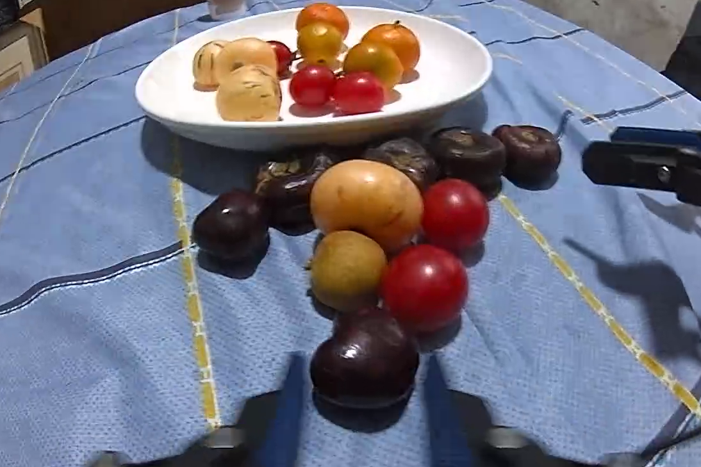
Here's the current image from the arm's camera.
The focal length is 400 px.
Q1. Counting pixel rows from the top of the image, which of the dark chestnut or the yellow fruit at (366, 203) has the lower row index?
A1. The yellow fruit

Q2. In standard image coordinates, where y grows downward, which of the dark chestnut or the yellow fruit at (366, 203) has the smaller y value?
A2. The yellow fruit

